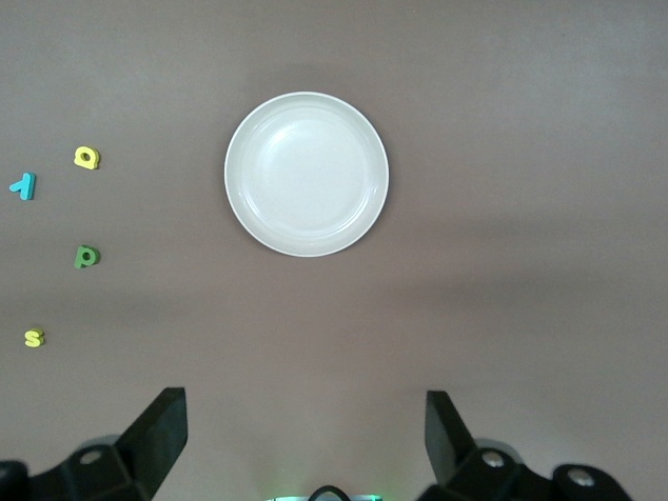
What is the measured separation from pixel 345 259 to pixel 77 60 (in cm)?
40.0

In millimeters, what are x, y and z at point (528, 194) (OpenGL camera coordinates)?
(252, 73, -525)

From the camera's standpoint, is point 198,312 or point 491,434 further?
point 491,434

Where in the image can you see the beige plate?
(307, 174)

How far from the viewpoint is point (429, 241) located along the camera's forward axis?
540 mm

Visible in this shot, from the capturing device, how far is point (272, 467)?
635 millimetres

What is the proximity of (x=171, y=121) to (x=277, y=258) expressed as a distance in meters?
0.214

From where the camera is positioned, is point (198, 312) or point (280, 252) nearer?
point (280, 252)

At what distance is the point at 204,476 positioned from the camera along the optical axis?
0.638 m

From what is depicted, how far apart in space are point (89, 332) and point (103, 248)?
0.127 m

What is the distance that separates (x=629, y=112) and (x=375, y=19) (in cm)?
33.5

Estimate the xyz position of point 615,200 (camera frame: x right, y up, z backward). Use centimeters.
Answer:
(37.0, 6.6, -52.8)

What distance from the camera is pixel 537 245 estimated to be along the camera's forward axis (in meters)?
0.542

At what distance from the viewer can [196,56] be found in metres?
0.477

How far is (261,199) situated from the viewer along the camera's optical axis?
1.697 feet

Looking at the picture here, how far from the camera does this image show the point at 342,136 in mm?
497

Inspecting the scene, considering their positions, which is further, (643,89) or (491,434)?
(491,434)

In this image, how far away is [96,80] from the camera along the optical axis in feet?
1.583
